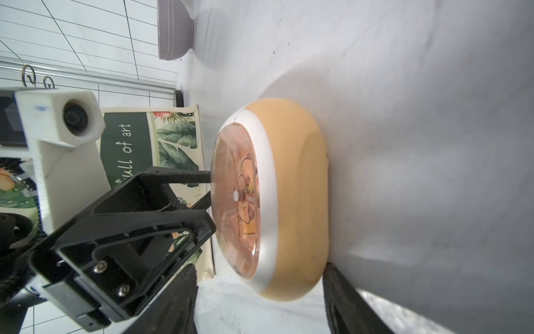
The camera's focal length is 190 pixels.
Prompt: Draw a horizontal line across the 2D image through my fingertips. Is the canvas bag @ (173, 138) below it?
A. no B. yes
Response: A

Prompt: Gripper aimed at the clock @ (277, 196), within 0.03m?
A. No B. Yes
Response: A

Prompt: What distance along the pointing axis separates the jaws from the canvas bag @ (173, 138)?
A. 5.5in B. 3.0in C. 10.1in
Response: C

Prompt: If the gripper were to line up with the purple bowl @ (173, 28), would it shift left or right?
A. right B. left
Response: B

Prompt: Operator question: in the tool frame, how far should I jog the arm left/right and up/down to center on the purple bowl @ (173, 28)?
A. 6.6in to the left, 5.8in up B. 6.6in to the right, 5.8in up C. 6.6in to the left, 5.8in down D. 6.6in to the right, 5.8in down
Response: A

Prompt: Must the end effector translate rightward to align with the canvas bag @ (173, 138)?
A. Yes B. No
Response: B

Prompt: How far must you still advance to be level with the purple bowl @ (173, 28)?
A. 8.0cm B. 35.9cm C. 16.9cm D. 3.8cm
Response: B

